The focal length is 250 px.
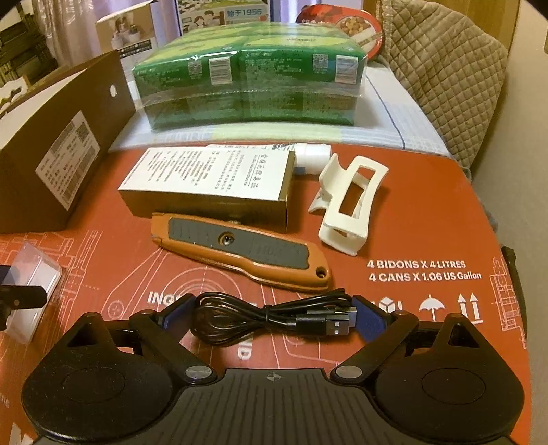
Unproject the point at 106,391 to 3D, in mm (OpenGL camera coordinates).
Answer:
(-39, -36, -42)

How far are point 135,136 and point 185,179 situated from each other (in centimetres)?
18.7

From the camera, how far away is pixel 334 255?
7.20 inches

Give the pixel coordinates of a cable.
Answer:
(274, 317)

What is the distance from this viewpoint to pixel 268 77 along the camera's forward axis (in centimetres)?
23.4

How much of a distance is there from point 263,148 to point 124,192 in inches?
5.45

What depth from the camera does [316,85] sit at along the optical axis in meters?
0.24

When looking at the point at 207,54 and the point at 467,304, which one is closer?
the point at 467,304

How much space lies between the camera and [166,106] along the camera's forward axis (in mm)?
264

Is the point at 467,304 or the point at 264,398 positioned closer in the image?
the point at 264,398

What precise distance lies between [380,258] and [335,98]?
0.18m

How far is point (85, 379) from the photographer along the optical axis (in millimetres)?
43

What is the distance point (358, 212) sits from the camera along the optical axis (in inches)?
6.81

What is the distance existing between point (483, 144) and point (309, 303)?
0.92 meters

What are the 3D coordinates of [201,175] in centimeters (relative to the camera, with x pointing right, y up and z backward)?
(-5.5, 4.6, -18.7)

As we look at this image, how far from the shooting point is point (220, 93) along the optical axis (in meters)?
0.25

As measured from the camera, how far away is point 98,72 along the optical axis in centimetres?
22.2

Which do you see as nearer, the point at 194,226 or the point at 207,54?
the point at 194,226

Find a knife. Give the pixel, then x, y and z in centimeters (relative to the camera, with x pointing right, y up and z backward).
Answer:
(240, 252), at (-2.2, -1.0, -16.5)
